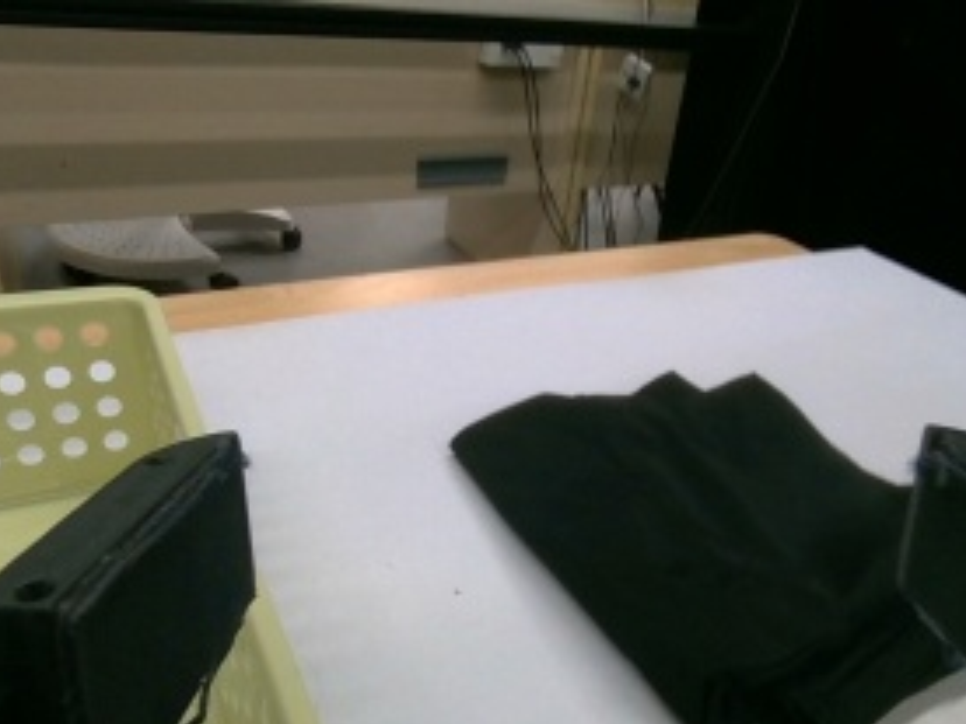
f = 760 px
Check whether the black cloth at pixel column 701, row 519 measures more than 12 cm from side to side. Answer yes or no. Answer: yes
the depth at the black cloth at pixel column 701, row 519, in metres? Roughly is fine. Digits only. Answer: 0.31
